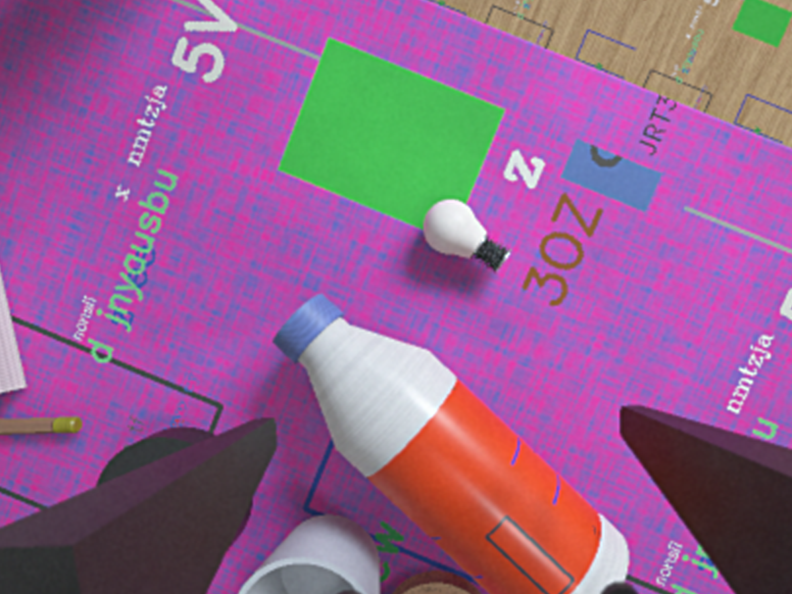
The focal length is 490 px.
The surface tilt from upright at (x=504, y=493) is 65°.
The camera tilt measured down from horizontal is 85°.
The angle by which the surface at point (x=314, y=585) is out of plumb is 90°.
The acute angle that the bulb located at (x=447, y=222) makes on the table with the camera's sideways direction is 33°.
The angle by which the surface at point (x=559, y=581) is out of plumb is 86°.
